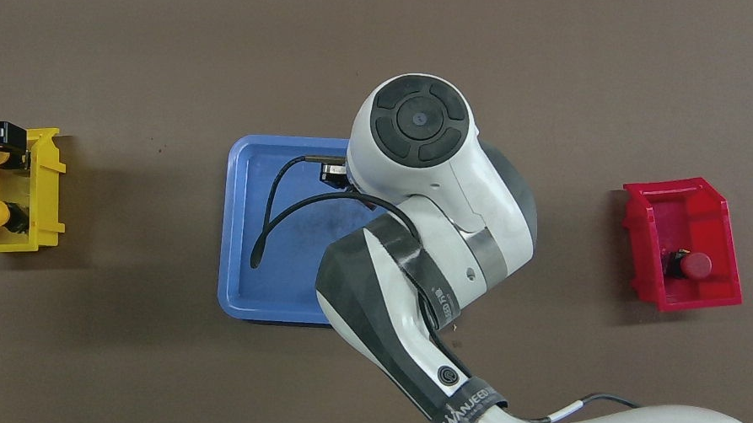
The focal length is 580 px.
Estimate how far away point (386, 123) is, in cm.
39.9
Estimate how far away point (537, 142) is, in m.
0.87
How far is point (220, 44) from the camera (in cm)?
88.4
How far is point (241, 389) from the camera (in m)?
0.82
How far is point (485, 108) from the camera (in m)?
0.88
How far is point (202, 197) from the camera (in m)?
0.86
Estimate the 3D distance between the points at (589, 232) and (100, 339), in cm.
72.7
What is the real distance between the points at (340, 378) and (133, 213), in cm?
38.7
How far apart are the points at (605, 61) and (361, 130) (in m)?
0.62
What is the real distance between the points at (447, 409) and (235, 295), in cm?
50.8
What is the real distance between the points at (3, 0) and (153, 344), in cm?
57.4
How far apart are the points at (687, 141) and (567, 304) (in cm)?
30.9
